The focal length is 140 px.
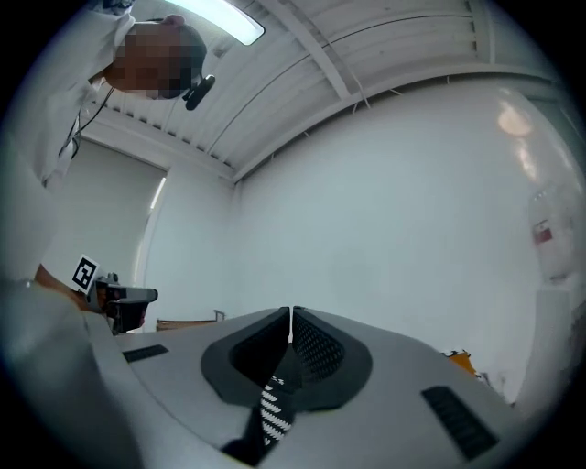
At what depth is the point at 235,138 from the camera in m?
1.584

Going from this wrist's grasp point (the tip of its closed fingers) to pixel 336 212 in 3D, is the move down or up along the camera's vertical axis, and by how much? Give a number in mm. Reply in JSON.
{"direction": "up", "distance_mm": 239}

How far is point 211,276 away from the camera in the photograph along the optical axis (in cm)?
157.2

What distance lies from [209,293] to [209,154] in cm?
199.8

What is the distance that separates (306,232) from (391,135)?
3.608 ft

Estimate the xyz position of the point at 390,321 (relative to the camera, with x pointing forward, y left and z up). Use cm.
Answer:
(60.6, -54.4, -46.4)

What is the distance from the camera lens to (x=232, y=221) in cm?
191.6

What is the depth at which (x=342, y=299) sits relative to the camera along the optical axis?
813 mm

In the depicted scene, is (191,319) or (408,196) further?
(191,319)

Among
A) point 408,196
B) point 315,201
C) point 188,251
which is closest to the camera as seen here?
point 408,196

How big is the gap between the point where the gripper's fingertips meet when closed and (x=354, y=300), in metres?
0.837

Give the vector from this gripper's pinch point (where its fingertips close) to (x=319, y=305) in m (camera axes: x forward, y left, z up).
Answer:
(0.791, -0.191, -0.420)

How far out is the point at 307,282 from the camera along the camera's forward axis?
1009 mm

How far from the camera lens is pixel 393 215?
2.455 feet

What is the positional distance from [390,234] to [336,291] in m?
0.494

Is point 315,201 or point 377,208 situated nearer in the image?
point 377,208

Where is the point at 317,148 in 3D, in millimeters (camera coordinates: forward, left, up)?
(1314, -261, 943)

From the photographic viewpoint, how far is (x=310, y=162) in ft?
4.313

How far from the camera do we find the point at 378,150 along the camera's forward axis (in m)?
0.892

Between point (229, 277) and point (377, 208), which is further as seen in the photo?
point (229, 277)

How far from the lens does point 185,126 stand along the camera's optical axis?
124.0 centimetres

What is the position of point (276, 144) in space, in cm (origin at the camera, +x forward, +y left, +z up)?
(154.0, 20.8, 117.1)

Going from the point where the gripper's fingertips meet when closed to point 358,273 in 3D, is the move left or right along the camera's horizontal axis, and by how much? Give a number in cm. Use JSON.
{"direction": "right", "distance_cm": 41.7}

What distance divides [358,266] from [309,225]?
50.0 centimetres

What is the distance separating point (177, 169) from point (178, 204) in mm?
520

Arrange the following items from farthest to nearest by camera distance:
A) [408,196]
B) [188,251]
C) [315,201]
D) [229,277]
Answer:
[229,277] → [188,251] → [315,201] → [408,196]

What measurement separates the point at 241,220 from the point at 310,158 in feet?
3.879
